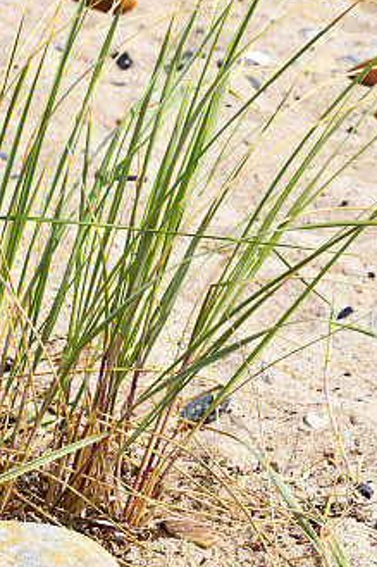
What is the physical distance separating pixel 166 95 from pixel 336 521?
718 mm

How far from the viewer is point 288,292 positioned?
2507 mm

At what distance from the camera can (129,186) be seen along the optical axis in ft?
9.31

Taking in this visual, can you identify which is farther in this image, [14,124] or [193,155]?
[14,124]

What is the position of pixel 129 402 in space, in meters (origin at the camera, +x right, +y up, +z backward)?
(-0.09, -0.17, -1.72)

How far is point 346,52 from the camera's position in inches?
137

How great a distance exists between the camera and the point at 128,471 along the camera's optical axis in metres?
1.85

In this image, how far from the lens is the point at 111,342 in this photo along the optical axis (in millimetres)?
1662

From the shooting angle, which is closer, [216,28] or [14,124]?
[216,28]

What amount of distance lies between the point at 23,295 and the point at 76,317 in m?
0.10

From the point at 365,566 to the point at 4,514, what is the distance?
0.54m

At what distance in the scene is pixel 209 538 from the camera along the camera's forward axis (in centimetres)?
181

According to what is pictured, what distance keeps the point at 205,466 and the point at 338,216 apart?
3.21ft

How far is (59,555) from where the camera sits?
1.56m

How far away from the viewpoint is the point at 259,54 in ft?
11.2

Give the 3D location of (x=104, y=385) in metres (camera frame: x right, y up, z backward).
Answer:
(-0.12, -0.14, -1.68)

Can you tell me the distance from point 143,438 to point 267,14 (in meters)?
2.13

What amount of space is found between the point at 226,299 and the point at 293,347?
689mm

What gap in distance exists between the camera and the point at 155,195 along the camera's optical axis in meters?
1.59

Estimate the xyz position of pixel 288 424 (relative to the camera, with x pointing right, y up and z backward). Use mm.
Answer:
(175, -248, -2078)
